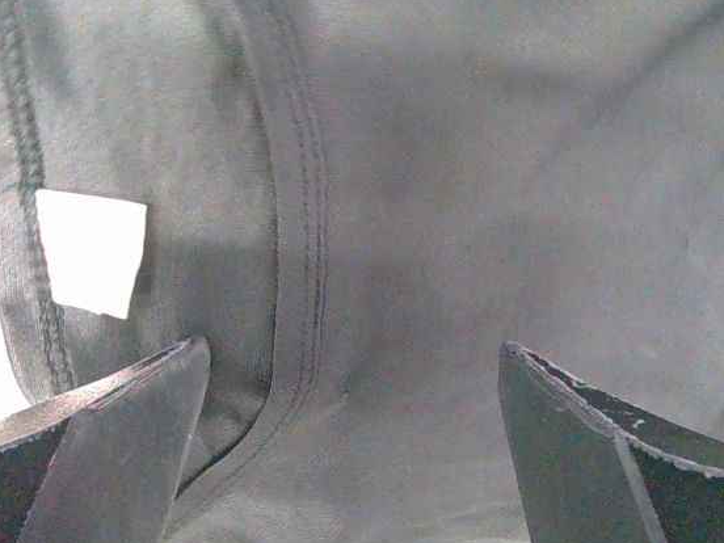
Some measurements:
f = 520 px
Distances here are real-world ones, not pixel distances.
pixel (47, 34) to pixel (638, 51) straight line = 156 millimeters
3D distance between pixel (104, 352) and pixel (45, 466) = 67 millimeters
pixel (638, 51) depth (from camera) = 149 millimeters
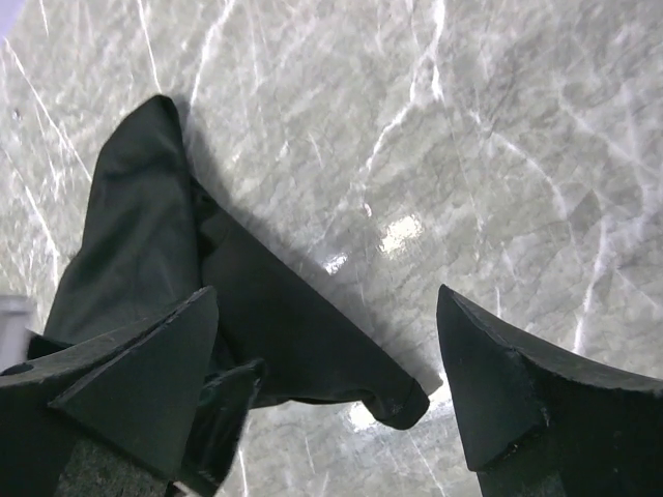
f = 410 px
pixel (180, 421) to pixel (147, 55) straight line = 372 millimeters
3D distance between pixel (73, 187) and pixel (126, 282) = 162 millimeters
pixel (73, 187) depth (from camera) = 448 millimeters
